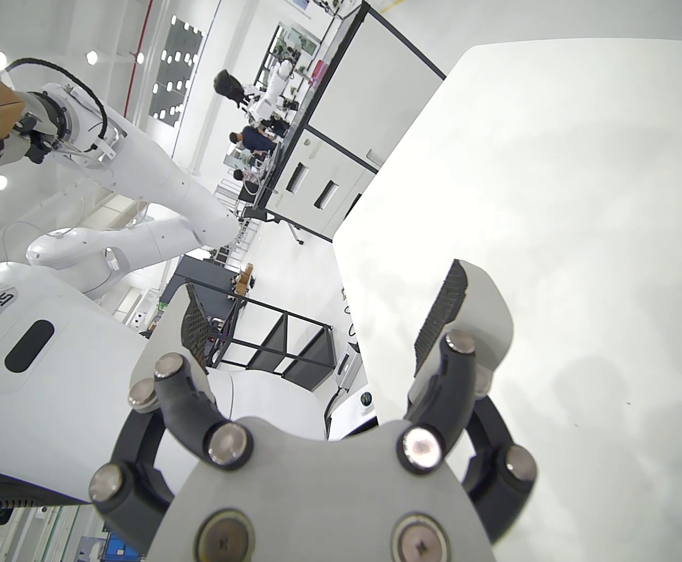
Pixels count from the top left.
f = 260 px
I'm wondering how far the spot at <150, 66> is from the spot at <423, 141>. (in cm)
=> Best guess: 718.7 cm.
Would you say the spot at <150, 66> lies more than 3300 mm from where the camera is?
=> yep
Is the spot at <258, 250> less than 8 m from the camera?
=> yep
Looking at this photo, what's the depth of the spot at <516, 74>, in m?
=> Looks like 0.417 m.
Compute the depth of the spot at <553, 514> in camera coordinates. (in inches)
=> The depth is 7.4 in.
